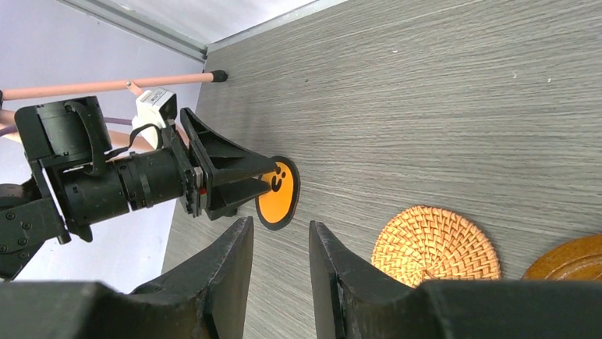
Q1. The woven wicker coaster located at (434, 244) — left of the gripper or not? True or false?
A1. False.

Q2. how much do we shift the wrist sideways to center the fingers on the black-and-orange coaster located at (277, 196)
A2. Left by 0.6 cm.

Q3. Determine if the end effector, advanced 3 cm along its pointing direction, would still be short of the woven wicker coaster located at (434, 244). True or false?
A3. True.

